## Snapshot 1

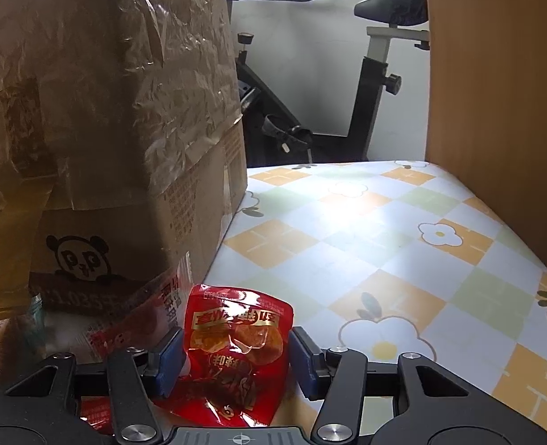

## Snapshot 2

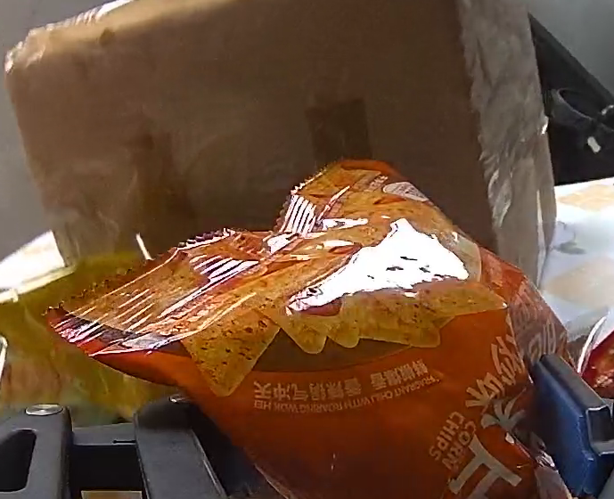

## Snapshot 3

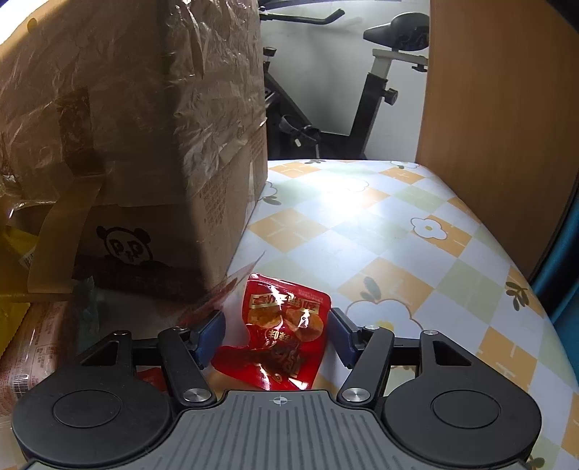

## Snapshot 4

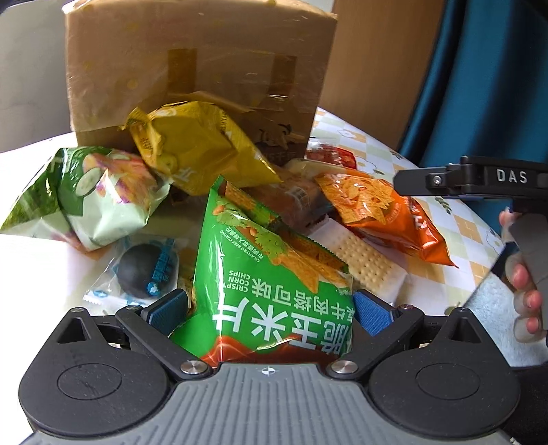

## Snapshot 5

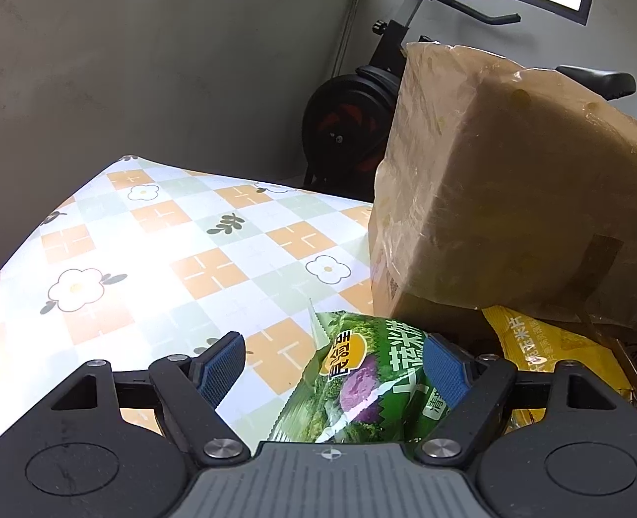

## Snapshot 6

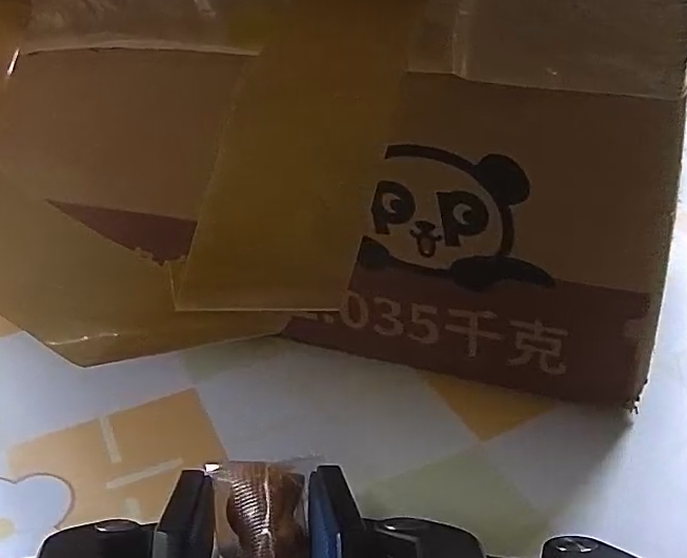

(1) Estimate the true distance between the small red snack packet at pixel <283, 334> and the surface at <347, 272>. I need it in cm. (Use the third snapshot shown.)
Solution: 9.6 cm
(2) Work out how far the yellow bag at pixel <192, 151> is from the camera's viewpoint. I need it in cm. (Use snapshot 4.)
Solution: 14.7 cm
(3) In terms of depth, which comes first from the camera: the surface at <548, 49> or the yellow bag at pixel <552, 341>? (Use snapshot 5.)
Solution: the yellow bag at pixel <552, 341>
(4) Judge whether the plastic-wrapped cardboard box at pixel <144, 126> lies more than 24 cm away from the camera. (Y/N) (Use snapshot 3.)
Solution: N
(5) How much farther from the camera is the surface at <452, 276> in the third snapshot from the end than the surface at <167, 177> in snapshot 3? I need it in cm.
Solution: 11.8 cm
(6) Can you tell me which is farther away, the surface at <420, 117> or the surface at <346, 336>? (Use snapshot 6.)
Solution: the surface at <346, 336>
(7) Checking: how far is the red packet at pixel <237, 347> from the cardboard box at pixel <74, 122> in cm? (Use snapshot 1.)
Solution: 11.9 cm
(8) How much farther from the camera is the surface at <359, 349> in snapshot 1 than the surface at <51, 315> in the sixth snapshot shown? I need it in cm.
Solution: 2.3 cm
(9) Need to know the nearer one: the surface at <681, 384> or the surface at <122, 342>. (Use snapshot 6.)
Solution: the surface at <122, 342>
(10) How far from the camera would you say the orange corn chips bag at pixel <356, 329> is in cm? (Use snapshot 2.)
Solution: 10.0 cm
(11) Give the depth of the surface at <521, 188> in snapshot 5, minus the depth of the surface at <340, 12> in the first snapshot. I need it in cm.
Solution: -81.8 cm
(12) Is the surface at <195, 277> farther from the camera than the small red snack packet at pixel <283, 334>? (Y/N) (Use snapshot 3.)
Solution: Y
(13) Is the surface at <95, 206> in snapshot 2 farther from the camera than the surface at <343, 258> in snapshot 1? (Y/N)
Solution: Y
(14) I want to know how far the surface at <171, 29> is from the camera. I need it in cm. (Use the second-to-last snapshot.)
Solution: 83.2 cm
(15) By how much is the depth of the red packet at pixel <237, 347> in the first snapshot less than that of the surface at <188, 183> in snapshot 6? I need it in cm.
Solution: 7.3 cm
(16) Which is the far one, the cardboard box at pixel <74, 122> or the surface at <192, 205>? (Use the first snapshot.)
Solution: the surface at <192, 205>
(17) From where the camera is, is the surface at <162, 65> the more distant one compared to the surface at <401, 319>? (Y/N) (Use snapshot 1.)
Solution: N
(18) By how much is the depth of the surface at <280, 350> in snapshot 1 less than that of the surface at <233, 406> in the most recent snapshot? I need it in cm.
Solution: 7.6 cm
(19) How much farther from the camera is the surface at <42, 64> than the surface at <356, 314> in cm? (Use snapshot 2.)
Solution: 25.9 cm
